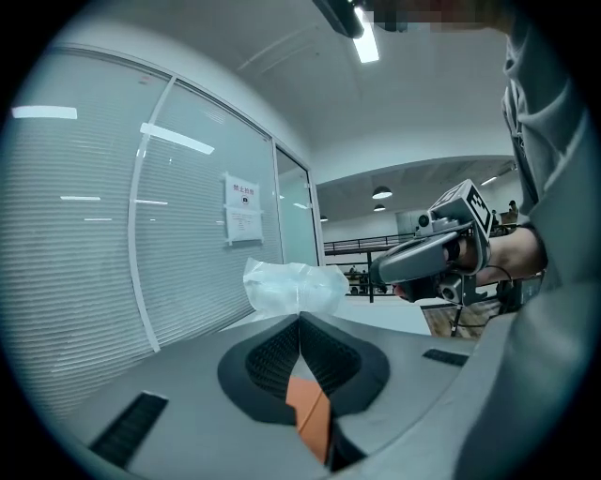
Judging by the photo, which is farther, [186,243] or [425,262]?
[186,243]

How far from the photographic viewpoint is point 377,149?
178.6cm

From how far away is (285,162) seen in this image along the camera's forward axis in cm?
166.6

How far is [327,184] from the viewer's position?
2.307 meters

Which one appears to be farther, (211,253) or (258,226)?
(258,226)

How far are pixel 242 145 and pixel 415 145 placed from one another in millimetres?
2284

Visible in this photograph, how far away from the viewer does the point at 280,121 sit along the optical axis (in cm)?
154.3

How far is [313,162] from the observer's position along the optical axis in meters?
2.333

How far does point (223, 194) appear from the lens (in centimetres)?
85.2

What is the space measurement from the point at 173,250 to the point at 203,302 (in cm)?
32.6

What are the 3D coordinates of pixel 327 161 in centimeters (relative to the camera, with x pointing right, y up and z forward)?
(45.0, 134.0, 220.8)

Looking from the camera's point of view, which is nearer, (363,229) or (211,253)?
(211,253)

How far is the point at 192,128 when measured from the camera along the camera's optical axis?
2.070 ft

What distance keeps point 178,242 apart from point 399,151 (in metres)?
2.661

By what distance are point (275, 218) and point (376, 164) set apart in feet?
5.665

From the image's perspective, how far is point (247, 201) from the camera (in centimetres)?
101.8

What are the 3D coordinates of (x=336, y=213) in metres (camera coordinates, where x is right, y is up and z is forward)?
(1.407, 1.061, 5.415)

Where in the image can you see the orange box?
(310, 412)
